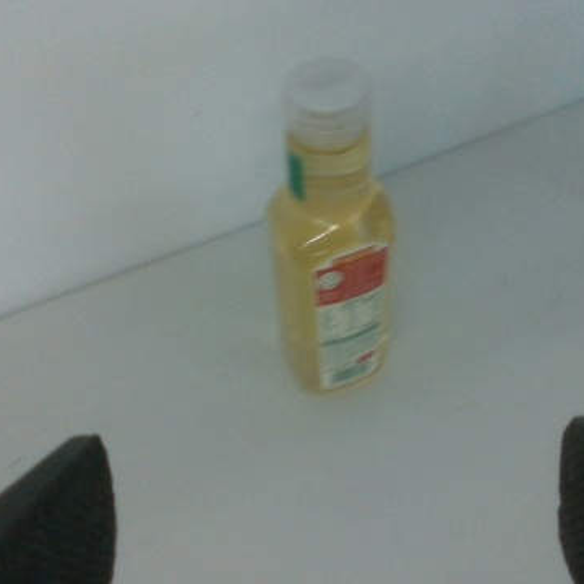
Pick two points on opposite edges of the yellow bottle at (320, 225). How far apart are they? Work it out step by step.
Real span ≈ 6.1 cm
Opposite edges: (271, 231), (391, 218)
Span in pixels = sqrt((391 - 271)^2 + (231 - 218)^2) = 121 px
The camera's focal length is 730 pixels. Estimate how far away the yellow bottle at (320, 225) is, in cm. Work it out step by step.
Distance from the camera = focal length * real span / span in pixels = 730 * 6.1 / 121 = 36.8 cm
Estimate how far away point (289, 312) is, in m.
0.41
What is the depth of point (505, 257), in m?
0.53
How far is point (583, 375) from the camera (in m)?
0.46
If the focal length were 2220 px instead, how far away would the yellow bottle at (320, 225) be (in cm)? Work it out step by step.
Distance from the camera = focal length * real span / span in pixels = 2220 * 6.1 / 121 = 111.9 cm
